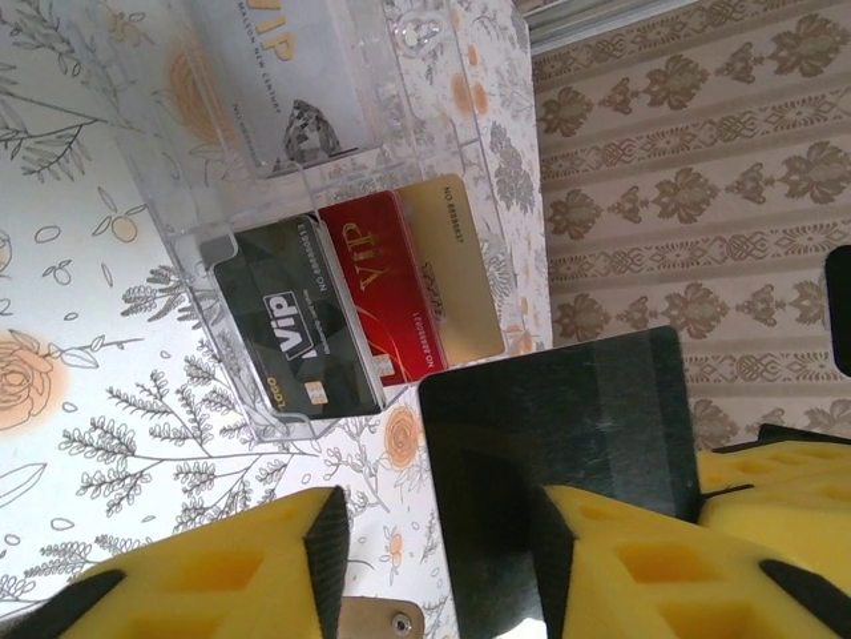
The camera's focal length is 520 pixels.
### Would the black card at (293, 326) survive a crop that discards everything to the right of the gripper?
Yes

### Which side edge of the image is the gold card at (452, 266) not nearer to than the black card at (293, 326), right or left?
Left

